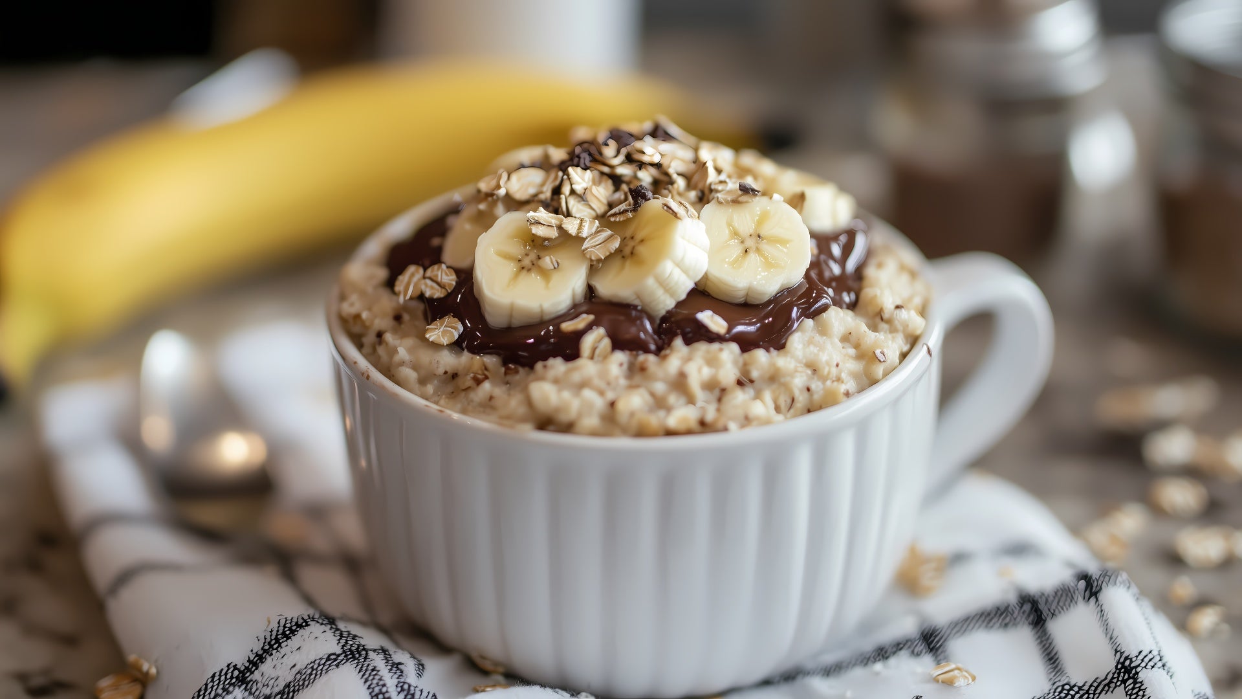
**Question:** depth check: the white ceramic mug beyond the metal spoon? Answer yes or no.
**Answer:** no

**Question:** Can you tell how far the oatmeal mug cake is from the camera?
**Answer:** 274 mm

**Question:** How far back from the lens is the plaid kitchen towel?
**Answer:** 291 mm

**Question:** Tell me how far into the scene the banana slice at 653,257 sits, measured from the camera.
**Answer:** 273 mm

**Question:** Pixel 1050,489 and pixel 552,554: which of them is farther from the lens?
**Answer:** pixel 1050,489

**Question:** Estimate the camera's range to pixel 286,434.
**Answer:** 365 mm

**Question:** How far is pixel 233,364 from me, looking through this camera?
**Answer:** 384 mm

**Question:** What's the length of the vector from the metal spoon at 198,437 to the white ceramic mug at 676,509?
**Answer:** 145 mm

